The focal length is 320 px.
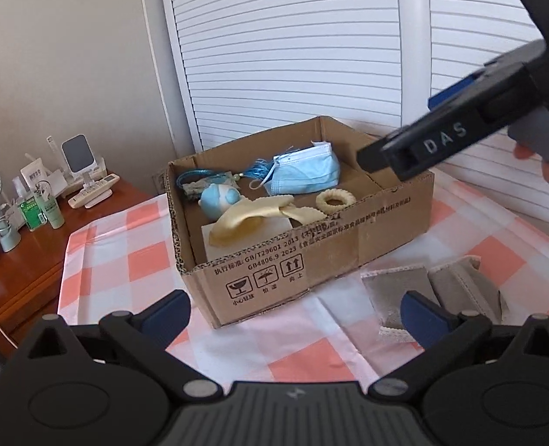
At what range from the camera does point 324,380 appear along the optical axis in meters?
0.231

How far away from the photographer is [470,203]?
36.2 centimetres

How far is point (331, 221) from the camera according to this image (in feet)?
0.874

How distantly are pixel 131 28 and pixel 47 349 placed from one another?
1.029 m

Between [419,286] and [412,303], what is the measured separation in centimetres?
17.3

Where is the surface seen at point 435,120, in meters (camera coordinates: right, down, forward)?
(0.072, -0.046, 0.128)

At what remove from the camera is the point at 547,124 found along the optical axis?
11.5 cm

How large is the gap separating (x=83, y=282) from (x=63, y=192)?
1.539 ft

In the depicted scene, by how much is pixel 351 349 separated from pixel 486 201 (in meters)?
0.277

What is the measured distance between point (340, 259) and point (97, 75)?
0.901 metres

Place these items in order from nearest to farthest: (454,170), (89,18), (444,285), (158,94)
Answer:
(444,285) < (454,170) < (89,18) < (158,94)

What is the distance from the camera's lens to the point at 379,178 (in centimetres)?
39.4

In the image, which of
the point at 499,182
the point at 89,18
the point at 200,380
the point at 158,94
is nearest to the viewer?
the point at 200,380

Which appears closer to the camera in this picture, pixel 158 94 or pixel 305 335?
pixel 305 335

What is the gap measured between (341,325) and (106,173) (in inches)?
29.02

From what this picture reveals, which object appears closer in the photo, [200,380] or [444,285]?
[200,380]

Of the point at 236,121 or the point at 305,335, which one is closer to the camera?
the point at 305,335

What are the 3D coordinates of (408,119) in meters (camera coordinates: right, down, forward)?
(0.222, -0.173, 0.490)

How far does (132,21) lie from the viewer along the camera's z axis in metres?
0.783

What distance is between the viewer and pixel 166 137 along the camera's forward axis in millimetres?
1040

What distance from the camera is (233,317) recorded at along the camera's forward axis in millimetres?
283

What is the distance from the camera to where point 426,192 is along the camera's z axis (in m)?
0.295

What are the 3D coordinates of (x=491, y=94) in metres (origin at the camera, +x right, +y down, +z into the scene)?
(0.094, -0.056, 0.109)
